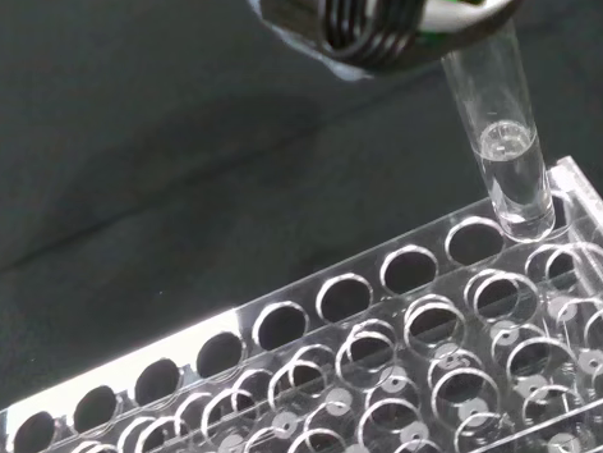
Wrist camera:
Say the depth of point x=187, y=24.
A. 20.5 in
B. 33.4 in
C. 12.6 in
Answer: A
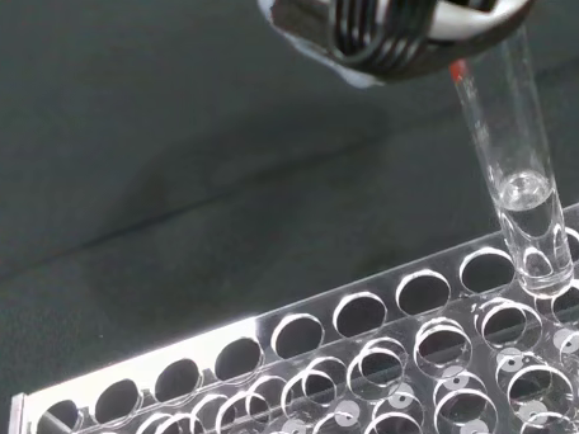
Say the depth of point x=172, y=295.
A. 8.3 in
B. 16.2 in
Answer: B
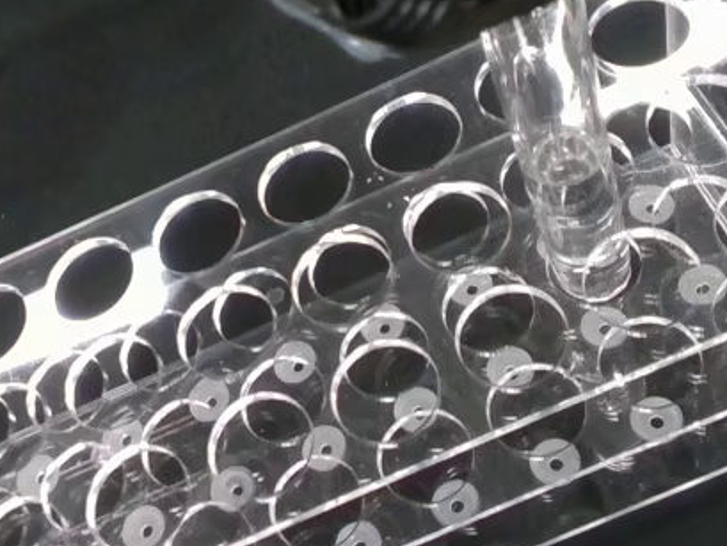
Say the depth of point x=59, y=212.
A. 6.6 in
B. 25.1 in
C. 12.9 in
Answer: C
